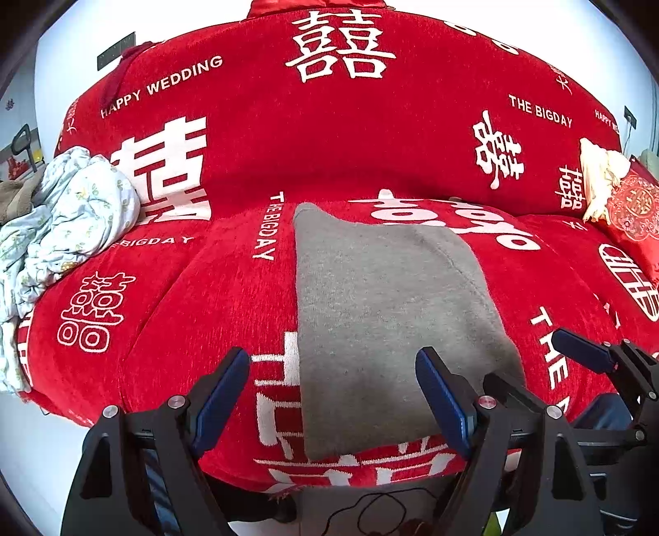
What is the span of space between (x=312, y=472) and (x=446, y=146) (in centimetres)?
63.5

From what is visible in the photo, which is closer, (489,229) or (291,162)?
(489,229)

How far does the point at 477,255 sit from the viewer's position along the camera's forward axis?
34.4 cm

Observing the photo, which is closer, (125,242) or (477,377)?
(477,377)

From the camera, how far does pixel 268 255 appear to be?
1.173 feet

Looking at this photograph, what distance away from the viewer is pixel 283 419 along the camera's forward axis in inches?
8.08

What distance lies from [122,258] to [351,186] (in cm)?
52.3

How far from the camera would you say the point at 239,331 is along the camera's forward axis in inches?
10.14

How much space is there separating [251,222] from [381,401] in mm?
426

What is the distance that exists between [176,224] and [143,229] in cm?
9.5

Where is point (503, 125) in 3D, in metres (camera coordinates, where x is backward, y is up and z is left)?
(-0.469, 0.419, -0.459)

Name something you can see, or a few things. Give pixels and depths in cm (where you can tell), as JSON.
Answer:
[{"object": "crumpled pale floral cloth", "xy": [66, 222]}, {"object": "folded grey knit garment", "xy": [383, 313], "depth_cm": 20.7}, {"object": "cream tasselled red cushion", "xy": [618, 193]}, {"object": "red sofa seat", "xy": [172, 313], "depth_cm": 28.4}]

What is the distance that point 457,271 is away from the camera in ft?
0.78

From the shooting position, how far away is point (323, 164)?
0.51 m

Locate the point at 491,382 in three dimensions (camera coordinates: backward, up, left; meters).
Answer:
(-0.107, -0.053, -0.084)

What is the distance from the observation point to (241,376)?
0.10 metres

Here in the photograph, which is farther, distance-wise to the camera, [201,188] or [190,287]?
[201,188]

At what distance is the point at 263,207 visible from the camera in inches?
21.94
